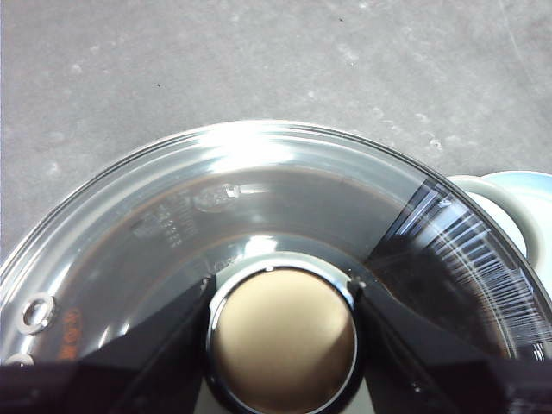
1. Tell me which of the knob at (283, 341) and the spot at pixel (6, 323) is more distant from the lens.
The spot at pixel (6, 323).
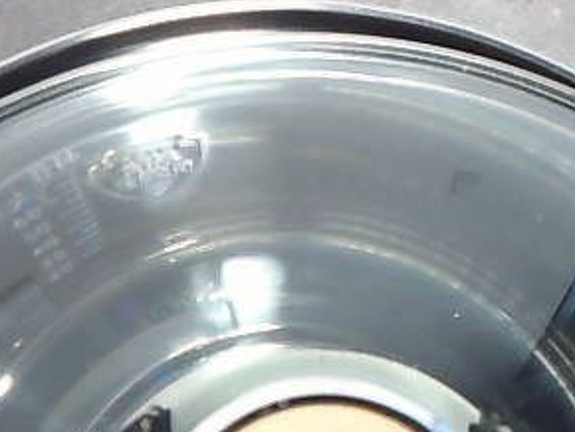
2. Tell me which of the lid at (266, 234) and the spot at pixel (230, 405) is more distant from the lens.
The lid at (266, 234).
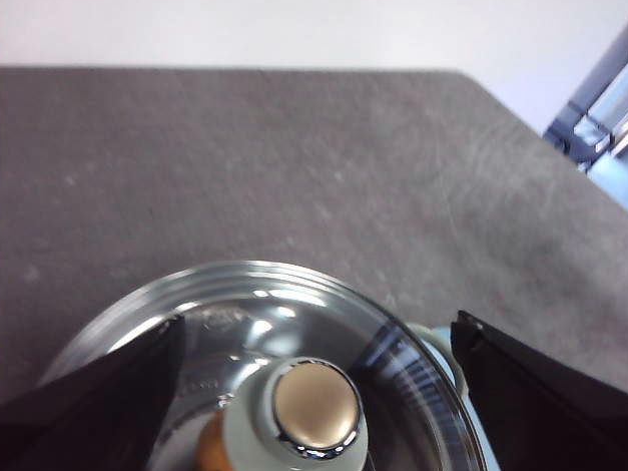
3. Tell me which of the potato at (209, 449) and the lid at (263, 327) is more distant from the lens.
The lid.
